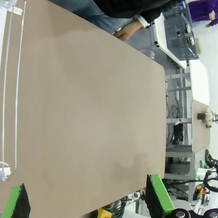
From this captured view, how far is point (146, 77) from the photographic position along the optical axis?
3.221ft

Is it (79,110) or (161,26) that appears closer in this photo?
(79,110)

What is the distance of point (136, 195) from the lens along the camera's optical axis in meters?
1.082

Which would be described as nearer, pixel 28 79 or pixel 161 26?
pixel 28 79

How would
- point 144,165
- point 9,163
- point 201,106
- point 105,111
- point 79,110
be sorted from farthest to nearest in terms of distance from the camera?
point 201,106, point 144,165, point 105,111, point 79,110, point 9,163

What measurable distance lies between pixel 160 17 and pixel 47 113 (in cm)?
112.4

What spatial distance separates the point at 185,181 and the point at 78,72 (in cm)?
219.8

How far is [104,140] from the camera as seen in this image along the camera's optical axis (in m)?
0.698

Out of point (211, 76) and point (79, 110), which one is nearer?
point (79, 110)

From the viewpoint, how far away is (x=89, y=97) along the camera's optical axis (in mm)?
647

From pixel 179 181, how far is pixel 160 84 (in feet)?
6.376

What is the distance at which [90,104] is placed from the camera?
0.649 metres

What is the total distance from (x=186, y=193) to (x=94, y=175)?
235.0 cm

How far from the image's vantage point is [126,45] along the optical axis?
851 millimetres

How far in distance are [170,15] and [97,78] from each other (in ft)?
3.248

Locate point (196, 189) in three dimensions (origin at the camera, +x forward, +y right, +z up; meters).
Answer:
(2.475, 1.114, -0.969)

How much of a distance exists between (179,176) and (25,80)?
2.440 meters

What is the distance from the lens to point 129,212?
100.1cm

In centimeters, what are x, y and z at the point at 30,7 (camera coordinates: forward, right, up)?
(48.0, -18.6, 25.6)

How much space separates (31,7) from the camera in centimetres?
48.2

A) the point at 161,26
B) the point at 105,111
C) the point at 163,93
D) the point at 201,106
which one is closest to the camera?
the point at 105,111

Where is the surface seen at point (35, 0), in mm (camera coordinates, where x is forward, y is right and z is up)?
(492, -178, 279)

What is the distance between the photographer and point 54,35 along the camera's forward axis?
544 millimetres
